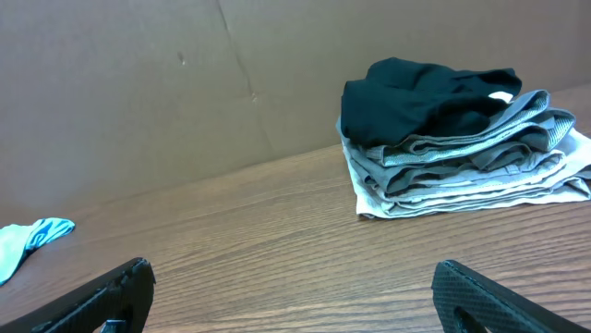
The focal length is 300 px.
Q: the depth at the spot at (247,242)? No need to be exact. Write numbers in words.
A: Forty-two centimetres
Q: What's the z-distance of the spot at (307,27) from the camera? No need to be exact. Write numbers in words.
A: Fifty-three centimetres
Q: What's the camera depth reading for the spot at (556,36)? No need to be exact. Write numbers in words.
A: Fifty-four centimetres
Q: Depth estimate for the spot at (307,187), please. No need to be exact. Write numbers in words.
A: Fifty-one centimetres
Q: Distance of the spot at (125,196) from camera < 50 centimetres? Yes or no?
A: No
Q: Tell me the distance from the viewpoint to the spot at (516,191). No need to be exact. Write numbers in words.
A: Thirty-four centimetres
